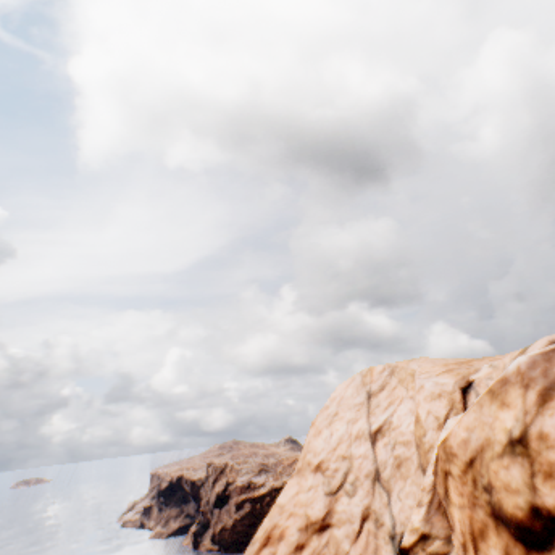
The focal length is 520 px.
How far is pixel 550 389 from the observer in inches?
474

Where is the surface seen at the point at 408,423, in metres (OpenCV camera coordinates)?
(11.23, 11.93, 42.93)

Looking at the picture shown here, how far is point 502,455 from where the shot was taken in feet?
42.6

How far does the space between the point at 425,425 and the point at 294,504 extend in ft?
58.2

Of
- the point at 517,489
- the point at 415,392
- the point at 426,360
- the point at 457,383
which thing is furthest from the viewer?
the point at 426,360

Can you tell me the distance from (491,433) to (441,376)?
2671cm

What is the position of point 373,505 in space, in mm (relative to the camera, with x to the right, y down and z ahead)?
(8183, 18113, 42977)

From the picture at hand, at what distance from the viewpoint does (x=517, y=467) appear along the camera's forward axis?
41.0 ft

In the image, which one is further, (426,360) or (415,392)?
(426,360)

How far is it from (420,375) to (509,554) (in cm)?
2889

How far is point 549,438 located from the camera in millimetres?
11786

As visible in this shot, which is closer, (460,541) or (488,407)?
(488,407)

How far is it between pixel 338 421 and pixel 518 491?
40.0 meters

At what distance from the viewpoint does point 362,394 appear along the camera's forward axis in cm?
5138

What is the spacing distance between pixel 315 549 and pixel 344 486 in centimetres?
527

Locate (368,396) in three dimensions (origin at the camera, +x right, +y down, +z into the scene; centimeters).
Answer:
(925, 1124, 5046)

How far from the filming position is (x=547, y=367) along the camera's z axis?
484 inches

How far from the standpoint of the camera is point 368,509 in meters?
43.3

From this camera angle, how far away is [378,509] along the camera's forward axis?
4238cm

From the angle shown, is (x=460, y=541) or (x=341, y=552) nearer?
(x=460, y=541)

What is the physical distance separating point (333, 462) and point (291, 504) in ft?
17.9

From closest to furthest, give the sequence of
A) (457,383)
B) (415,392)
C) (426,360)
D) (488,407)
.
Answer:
(488,407), (457,383), (415,392), (426,360)

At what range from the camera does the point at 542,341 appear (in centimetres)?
3086
